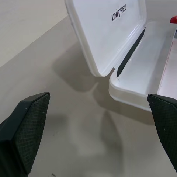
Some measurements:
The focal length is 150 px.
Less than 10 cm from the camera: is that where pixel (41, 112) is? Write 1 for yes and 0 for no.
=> 1
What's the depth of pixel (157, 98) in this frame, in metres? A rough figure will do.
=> 0.09 m
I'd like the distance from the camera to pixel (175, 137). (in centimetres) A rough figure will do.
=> 7 cm
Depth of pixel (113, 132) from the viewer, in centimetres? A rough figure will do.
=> 17 cm
